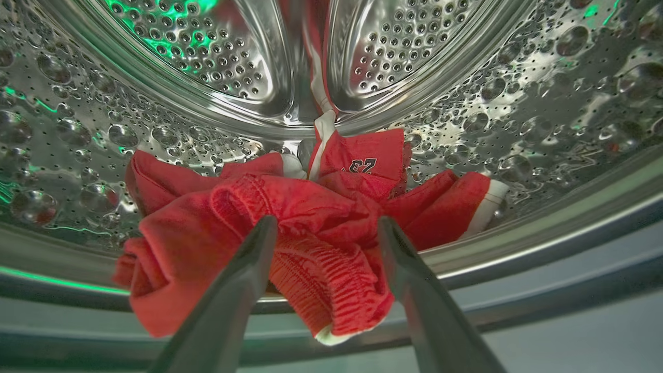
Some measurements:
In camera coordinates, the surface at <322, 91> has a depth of 29.5 centimeters.
